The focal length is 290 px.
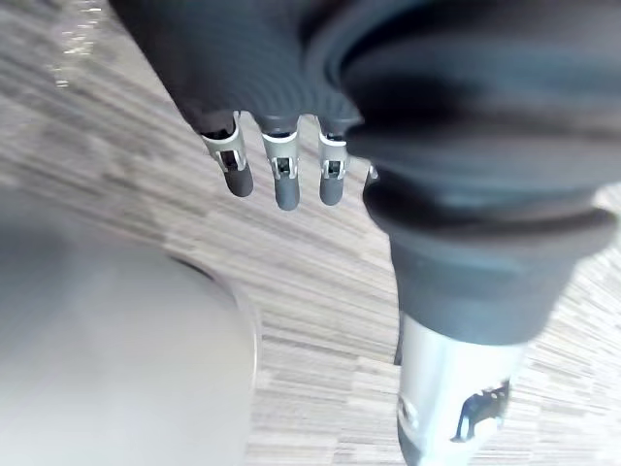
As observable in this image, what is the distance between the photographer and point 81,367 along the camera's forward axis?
0.563 feet

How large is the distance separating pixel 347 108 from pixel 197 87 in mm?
43

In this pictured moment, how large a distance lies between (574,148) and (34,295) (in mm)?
248

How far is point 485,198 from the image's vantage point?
0.212 feet

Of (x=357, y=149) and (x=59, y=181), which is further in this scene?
(x=59, y=181)

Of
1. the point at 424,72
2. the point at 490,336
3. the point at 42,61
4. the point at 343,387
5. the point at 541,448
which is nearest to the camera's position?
the point at 424,72

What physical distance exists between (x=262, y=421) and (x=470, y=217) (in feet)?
1.907

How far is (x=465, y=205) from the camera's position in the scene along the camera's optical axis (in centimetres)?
6.7

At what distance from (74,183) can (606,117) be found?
53.0cm

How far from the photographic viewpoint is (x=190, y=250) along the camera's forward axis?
0.470 metres

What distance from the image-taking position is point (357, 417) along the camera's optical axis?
2.030ft

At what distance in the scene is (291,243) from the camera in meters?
0.547

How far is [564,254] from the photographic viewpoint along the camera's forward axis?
2.59 inches

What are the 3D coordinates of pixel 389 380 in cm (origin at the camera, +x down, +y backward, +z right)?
(30.7, -65.5, 15.8)

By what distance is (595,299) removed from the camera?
1069 mm

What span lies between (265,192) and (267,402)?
378mm

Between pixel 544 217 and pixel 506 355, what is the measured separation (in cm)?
5.5

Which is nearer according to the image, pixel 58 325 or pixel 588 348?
pixel 58 325

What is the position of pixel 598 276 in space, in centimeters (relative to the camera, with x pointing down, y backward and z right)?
(12.5, -107.3, 102.4)

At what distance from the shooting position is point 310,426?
57.1 cm

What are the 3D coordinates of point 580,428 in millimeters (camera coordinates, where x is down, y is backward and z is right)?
(673, -1047, 946)

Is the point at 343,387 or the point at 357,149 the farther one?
the point at 343,387

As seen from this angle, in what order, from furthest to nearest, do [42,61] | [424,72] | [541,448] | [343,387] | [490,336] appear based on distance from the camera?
[541,448] > [343,387] > [42,61] > [490,336] > [424,72]
